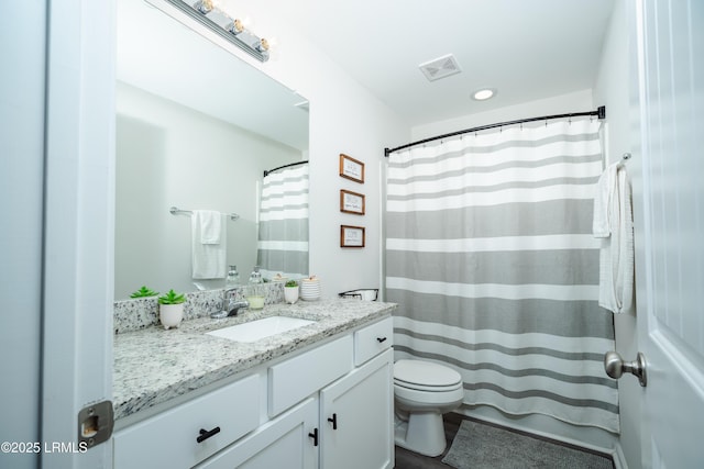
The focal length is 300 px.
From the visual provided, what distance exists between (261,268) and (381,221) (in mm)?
1275

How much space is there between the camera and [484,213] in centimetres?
212

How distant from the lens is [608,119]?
5.48 ft

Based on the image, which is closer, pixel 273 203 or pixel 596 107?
pixel 273 203

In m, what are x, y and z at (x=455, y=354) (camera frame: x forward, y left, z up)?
(2.18, -0.75, -0.86)

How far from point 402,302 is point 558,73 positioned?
77.1 inches

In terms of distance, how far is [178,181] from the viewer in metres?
1.22

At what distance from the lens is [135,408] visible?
579 mm

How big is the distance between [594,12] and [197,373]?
2.30 meters

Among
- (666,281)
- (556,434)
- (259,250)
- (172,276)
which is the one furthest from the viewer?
(556,434)

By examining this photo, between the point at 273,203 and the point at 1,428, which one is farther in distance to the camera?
the point at 273,203

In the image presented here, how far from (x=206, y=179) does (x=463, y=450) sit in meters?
2.04

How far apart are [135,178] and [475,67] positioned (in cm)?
206

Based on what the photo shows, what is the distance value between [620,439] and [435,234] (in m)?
1.54

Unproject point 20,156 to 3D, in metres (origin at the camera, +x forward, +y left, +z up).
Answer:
(0.33, 0.36, 0.09)

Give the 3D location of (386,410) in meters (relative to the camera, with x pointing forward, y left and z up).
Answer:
(1.49, -0.17, -0.87)

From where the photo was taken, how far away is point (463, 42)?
1774 mm

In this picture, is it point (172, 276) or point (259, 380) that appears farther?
point (172, 276)

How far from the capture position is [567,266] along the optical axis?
1854mm

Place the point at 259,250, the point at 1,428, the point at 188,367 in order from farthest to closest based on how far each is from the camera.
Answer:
the point at 259,250 → the point at 188,367 → the point at 1,428

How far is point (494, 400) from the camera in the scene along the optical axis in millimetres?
2047

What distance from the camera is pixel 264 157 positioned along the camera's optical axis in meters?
1.59

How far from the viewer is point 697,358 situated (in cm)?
39
